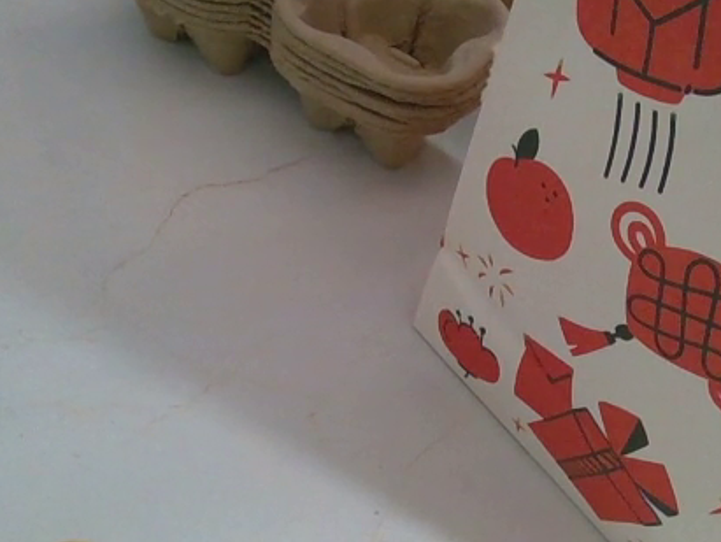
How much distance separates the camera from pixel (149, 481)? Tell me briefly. Close to 9.9 inches.
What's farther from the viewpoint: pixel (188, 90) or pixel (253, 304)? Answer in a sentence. Pixel (188, 90) is the more distant one.
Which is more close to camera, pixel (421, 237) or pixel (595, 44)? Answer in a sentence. Pixel (595, 44) is closer.
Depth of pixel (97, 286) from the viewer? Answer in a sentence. Pixel (97, 286) sits about 11.8 inches away.
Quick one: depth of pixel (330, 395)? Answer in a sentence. It's about 11.1 inches away.
